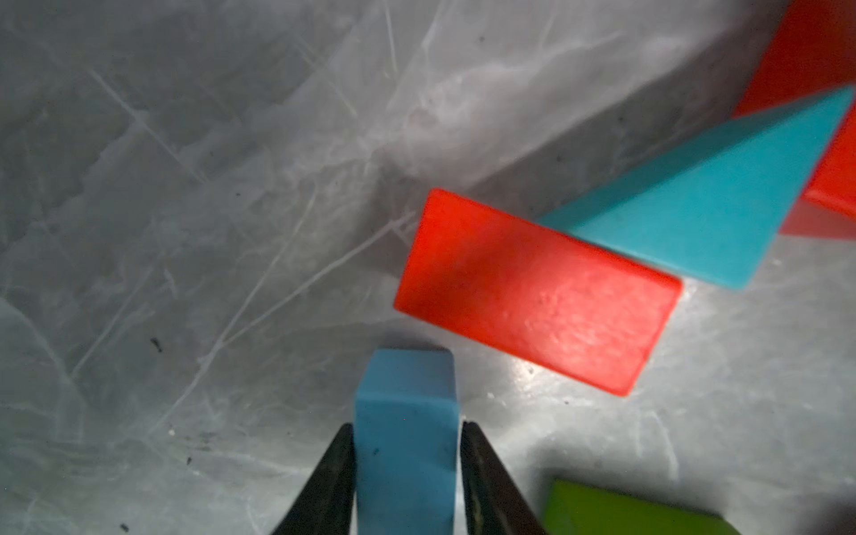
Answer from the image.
Q: In 3D, how far are the fingertips from the red wooden brick at (x=537, y=291)? (in inches) Leave out the unit.
A: 2
Q: Using the camera on my hand, how far up or down is the light blue wooden brick at (x=405, y=398) from where I point? (in inches) Leave out the unit. Count down as positive.
A: -1
Q: How far do I shift left or right to line up with the teal wooden triangle at (x=685, y=204)? (in inches) Leave out the unit. Positive means left.
A: -2
Q: From the hand camera, give the teal wooden triangle at (x=685, y=204)'s vertical offset from the gripper centerline. (in inches) Leave out the unit. Positive means down.
A: -3
Q: How far does the camera sit from the light blue wooden brick at (x=405, y=398)? (in inches) Leave out the unit.
A: 3
